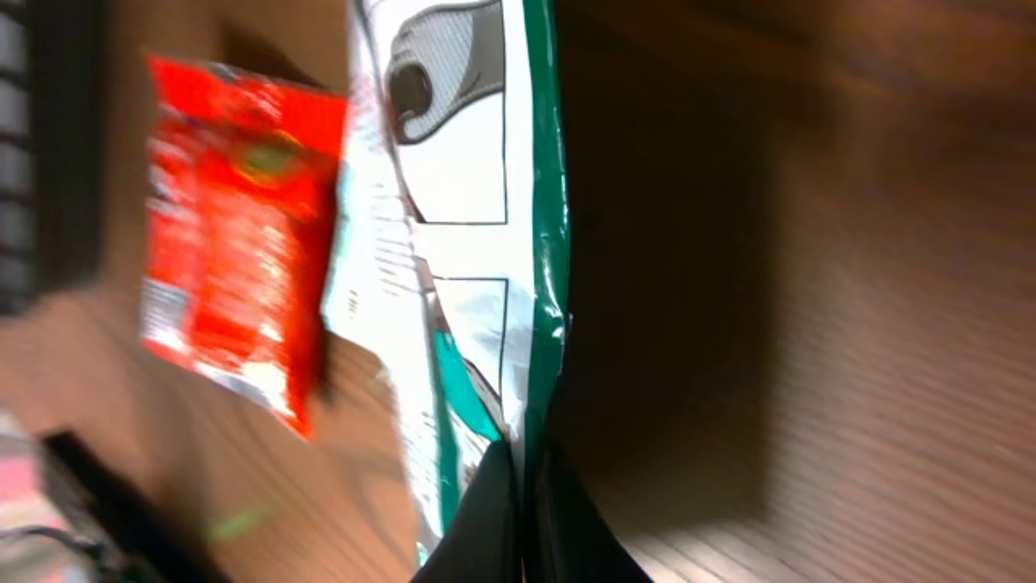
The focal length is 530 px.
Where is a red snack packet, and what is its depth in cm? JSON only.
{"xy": [246, 140], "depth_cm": 23.6}
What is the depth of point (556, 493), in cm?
7.1
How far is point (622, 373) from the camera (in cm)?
18.4
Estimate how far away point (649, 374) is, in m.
0.179
